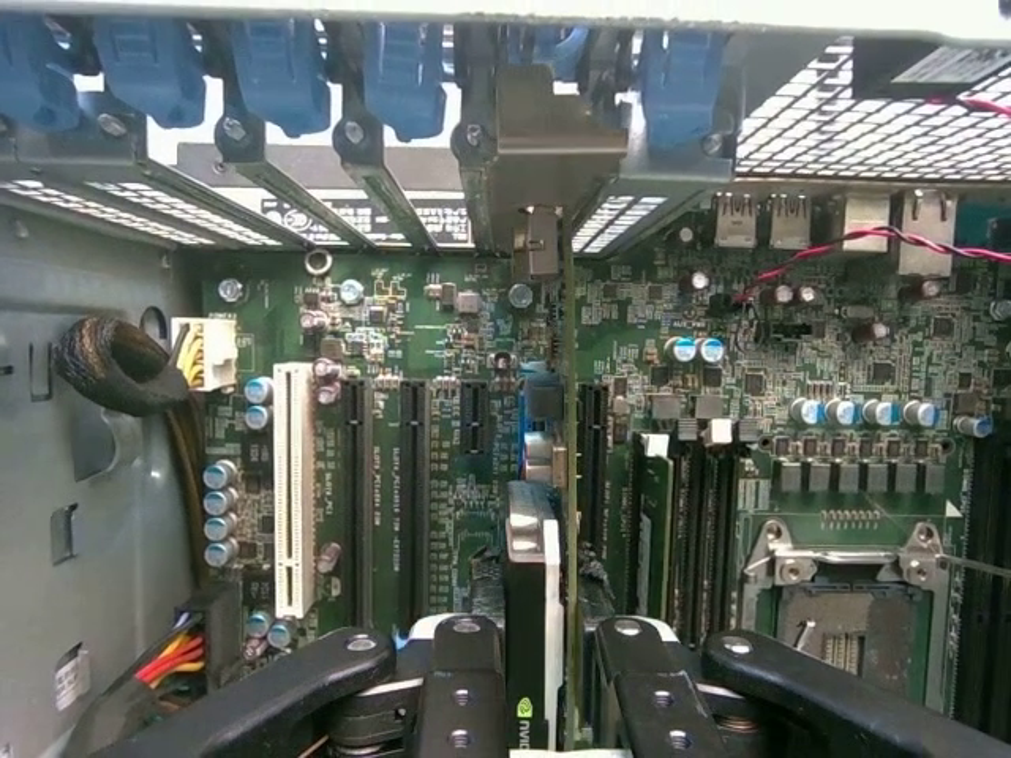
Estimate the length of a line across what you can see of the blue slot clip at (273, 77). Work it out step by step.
Real span ≈ 1.3 cm
Opposite edges: (238, 85), (323, 66)
Apparent span = √((323 − 238)² + (85 − 66)²) = 87 px
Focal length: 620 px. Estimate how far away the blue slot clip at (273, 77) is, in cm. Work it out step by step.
Depth = focal length × real span / apparent span = 620 × 1.3 / 87 = 9.3 cm
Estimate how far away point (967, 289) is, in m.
0.218
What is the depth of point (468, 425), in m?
0.211
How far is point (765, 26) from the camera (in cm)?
6.6
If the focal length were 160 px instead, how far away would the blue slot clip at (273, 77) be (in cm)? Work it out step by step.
Depth = focal length × real span / apparent span = 160 × 1.3 / 87 = 2.4 cm
